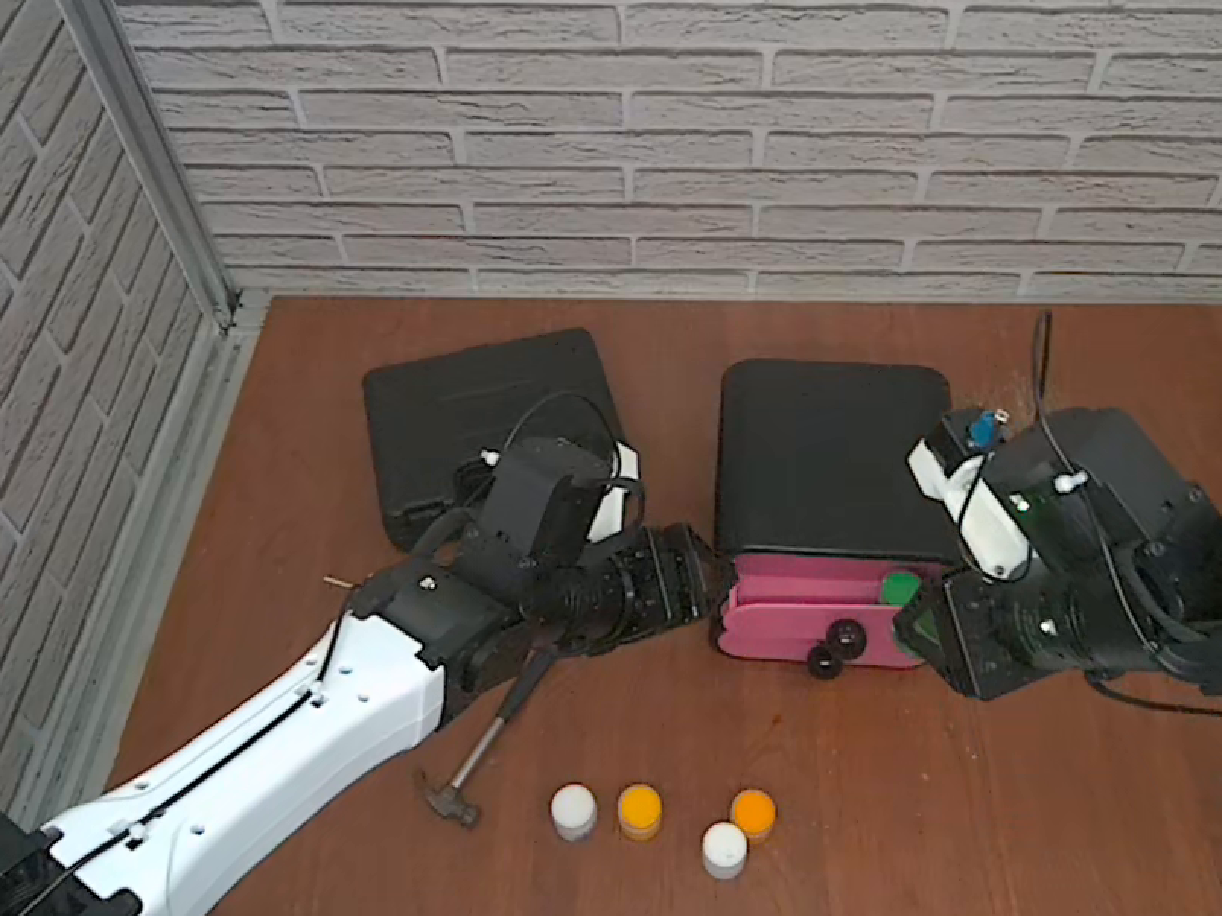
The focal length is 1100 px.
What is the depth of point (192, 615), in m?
0.993
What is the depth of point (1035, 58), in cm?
103.7
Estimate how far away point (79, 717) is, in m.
0.976
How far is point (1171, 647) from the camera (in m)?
0.454
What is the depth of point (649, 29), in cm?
101.5
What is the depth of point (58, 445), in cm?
96.0
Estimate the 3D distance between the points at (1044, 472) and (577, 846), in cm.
55.5
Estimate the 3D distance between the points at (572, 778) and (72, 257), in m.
0.638
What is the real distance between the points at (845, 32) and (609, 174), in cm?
27.9
